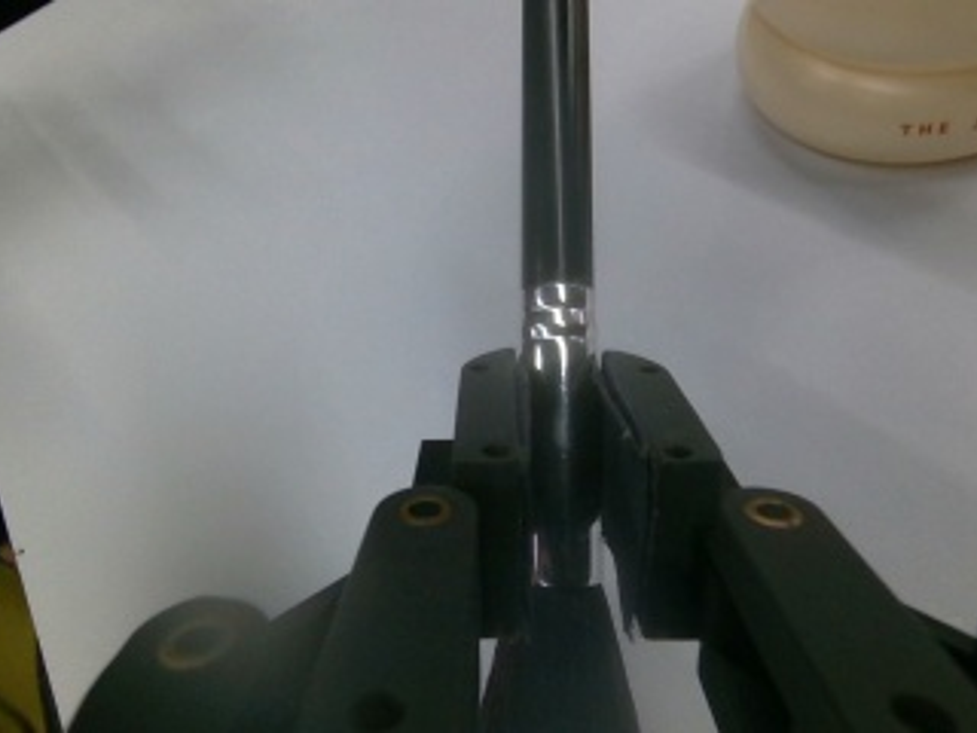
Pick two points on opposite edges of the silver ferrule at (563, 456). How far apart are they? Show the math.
Actual size: about 4.1 cm
Edge pixels: (556, 282), (569, 584)
Size in the image = sqrt((569 - 556)^2 + (584 - 282)^2) = 302 px
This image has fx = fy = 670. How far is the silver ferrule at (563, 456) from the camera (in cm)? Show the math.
Depth = focal length * actual size / size in the image = 670 * 4.1 / 302 = 9.1 cm
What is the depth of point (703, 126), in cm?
23.3
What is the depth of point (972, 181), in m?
0.195
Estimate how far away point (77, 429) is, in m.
0.233
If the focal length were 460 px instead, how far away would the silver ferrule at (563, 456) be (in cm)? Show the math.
Depth = focal length * actual size / size in the image = 460 * 4.1 / 302 = 6.2 cm
